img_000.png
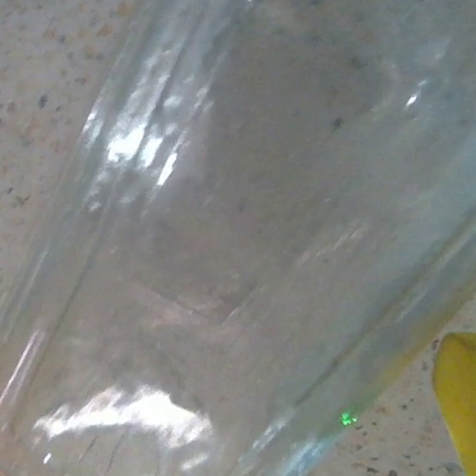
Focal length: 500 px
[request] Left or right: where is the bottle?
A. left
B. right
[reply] B
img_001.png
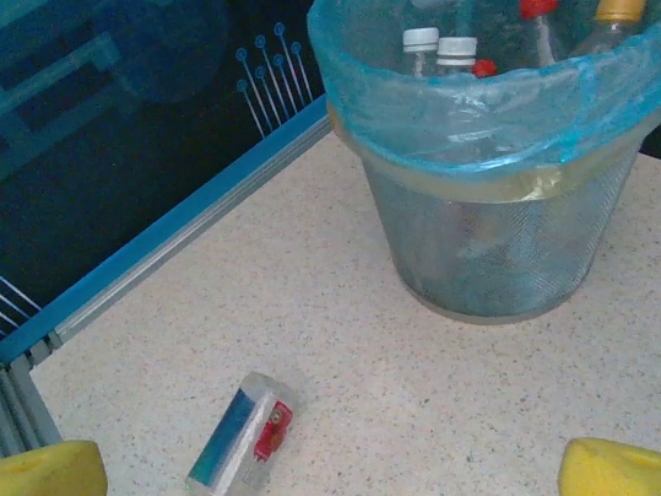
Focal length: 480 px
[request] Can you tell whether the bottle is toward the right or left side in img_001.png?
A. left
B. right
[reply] A
